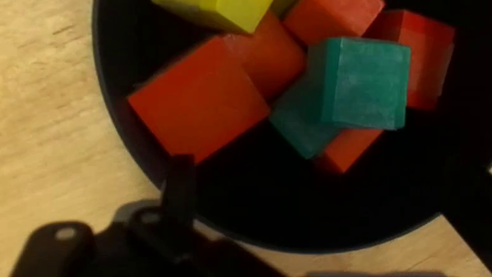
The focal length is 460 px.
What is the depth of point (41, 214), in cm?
23.9
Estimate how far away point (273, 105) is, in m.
0.21
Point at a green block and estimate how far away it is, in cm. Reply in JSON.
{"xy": [367, 84], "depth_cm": 17.5}
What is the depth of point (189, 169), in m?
0.14
